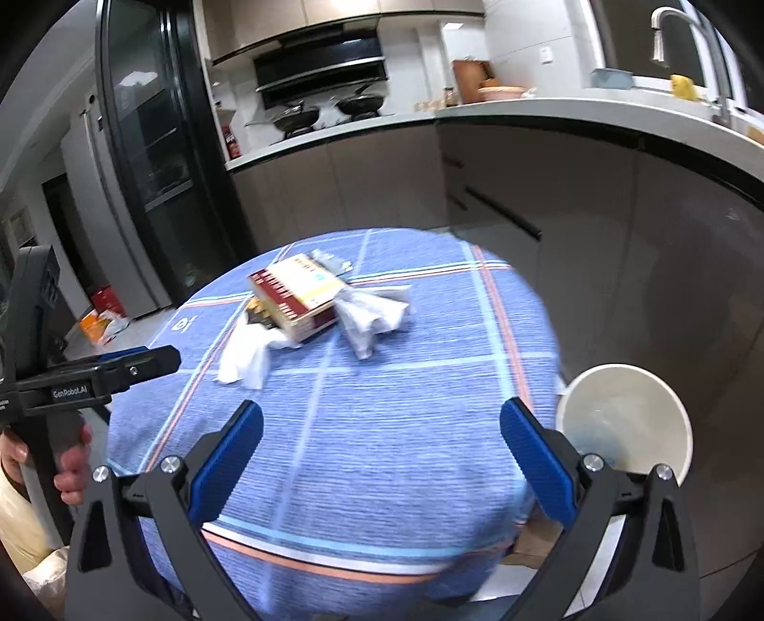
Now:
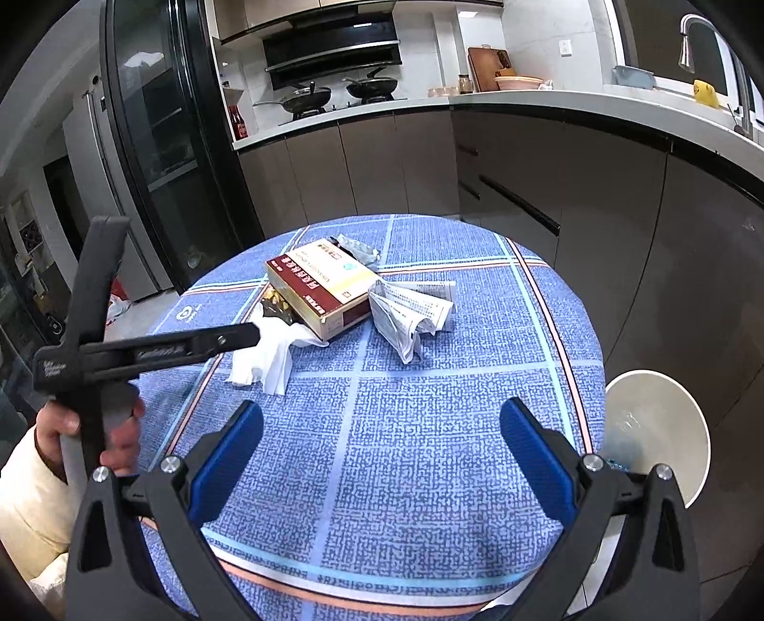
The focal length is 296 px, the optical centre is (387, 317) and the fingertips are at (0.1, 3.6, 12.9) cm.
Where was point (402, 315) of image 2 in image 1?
[361, 317]
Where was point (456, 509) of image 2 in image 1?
[399, 484]
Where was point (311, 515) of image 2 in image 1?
[276, 487]
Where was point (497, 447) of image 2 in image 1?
[442, 429]
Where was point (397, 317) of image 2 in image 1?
[356, 319]
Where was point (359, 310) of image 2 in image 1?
[327, 315]
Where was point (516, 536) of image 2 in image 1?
[455, 511]
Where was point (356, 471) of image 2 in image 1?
[316, 450]
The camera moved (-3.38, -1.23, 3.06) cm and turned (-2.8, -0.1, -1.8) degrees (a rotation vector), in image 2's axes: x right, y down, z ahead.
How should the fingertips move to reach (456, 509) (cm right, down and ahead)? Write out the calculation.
Same point in image 1: (399, 484)
Lens distortion: too large to triangulate
Estimated depth ≈ 13.7 cm
Right of the camera ≈ 3.8 cm
Down from the camera ≈ 10.8 cm
From the fingertips = (right, down, depth) - fingertips = (3.8, 10.8, 13.7) - (0.1, 3.6, 12.9) = (3.7, 7.2, 0.8) cm
Is that point where the fingertips would close? no
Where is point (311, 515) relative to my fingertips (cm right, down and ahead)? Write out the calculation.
Same point in image 1: (276, 487)
Lens distortion: too large to triangulate
Estimated depth ≈ 14.5 cm
Right of the camera ≈ -4.6 cm
Down from the camera ≈ 11.9 cm
From the fingertips = (right, down, depth) - fingertips = (-4.6, 11.9, 14.5) - (0.1, 3.6, 12.9) = (-4.7, 8.3, 1.6) cm
Is that point where the fingertips would close? no
